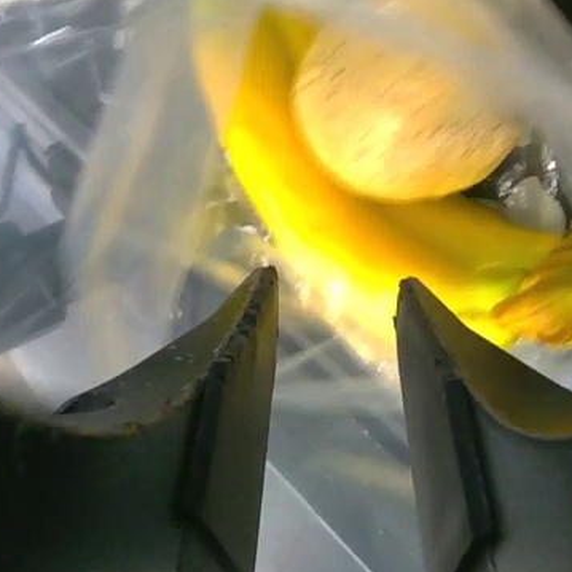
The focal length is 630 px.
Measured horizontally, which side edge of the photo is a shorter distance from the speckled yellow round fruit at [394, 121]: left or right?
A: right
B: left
A
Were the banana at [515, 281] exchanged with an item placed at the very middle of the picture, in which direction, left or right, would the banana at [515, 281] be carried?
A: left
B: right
A
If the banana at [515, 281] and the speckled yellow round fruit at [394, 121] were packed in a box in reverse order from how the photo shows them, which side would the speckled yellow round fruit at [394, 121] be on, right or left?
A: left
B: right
B
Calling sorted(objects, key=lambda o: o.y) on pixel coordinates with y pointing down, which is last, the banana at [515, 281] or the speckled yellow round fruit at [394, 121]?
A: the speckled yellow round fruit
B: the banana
B
